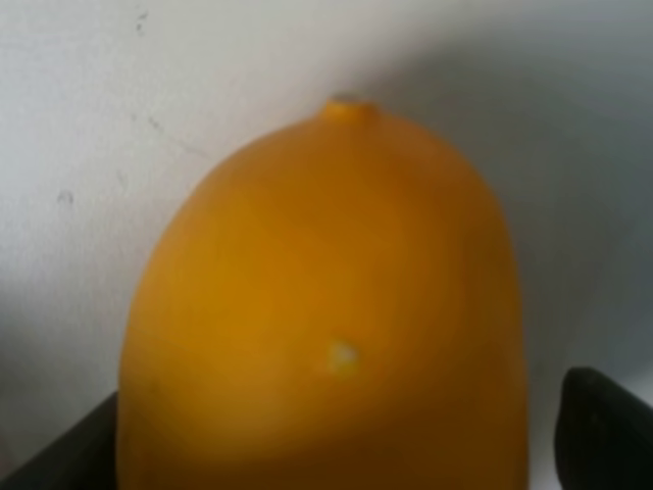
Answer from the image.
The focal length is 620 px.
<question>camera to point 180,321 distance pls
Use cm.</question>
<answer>8 cm</answer>
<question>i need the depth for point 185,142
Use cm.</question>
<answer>12 cm</answer>
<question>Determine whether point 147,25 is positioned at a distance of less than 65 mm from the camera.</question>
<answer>nope</answer>
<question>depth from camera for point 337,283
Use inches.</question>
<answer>3 in</answer>
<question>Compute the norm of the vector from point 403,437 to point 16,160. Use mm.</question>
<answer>88 mm</answer>
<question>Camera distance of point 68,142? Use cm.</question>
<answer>12 cm</answer>
